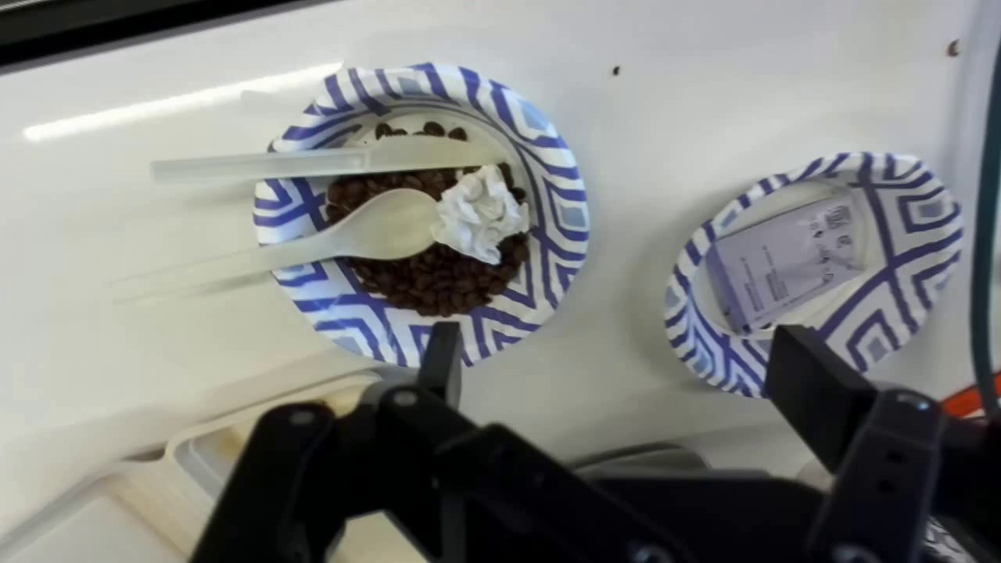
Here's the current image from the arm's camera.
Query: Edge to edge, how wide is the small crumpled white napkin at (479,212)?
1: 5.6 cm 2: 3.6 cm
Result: 2
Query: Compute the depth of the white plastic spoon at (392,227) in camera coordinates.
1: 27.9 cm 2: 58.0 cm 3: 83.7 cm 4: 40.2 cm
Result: 1
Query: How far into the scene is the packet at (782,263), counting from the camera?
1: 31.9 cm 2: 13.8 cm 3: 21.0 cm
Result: 1
